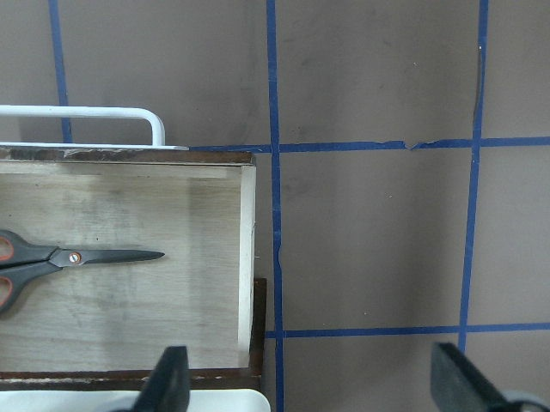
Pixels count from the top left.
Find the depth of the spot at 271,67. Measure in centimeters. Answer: 45.1 cm.
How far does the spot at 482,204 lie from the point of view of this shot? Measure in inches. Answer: 19.0 in.
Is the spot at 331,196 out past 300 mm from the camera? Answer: Yes.
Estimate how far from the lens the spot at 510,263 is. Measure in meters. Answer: 0.497 m.
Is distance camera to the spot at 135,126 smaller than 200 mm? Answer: No.
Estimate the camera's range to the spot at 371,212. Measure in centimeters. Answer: 48.3 cm.
